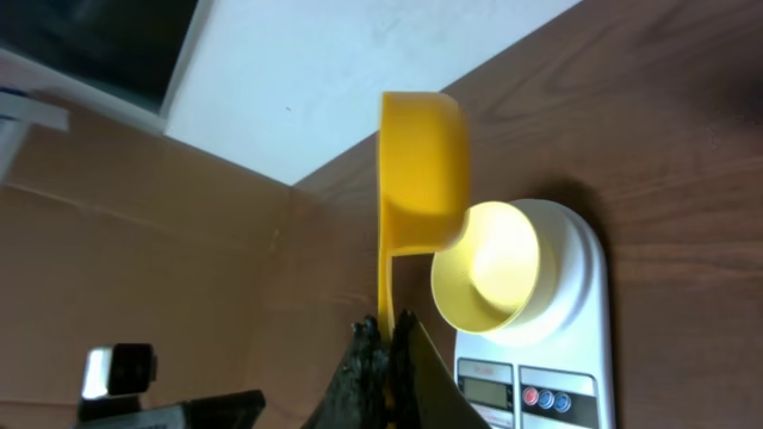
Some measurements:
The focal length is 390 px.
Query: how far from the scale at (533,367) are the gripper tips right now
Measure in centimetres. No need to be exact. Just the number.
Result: 29
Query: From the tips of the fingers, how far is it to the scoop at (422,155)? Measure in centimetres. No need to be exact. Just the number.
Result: 5
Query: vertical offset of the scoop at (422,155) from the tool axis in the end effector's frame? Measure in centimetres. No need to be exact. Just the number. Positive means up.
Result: 4
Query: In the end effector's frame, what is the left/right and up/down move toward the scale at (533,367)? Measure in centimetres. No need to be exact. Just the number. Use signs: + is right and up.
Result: (13, -19)
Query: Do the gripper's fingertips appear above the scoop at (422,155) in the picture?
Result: no
